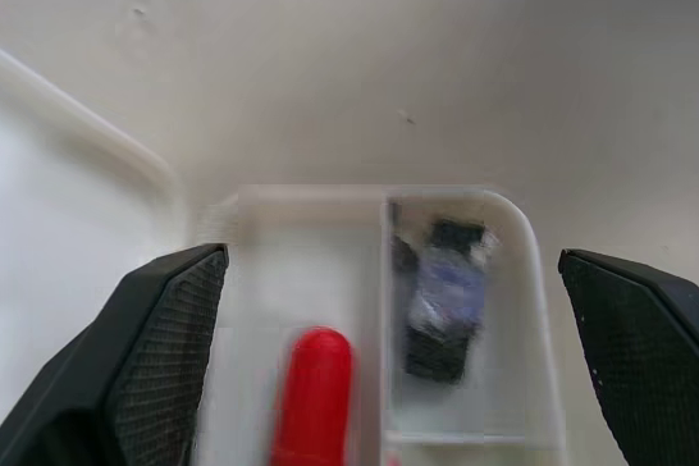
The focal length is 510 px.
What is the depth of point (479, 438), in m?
0.127
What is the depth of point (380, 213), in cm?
16.2
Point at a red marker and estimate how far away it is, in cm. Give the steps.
Location: (310, 405)
Endpoints: (276, 427), (346, 435)
Span in the image = sqrt((346 - 276)^2 + (435 - 427)^2) = 70 px
Real span: about 1.9 cm
Distance from the camera = focal length * real span / span in the image = 510 * 1.9 / 70 = 13.8 cm
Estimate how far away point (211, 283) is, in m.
0.094
